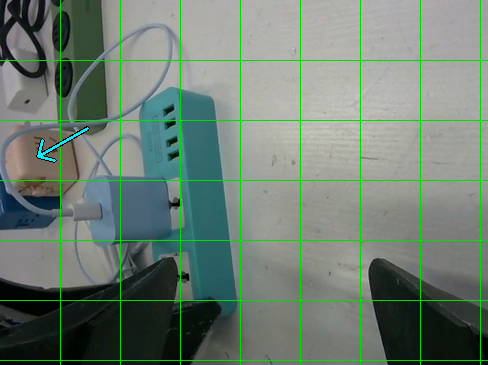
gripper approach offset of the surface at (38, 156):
8 inches
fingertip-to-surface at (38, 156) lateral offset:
left: 10 inches
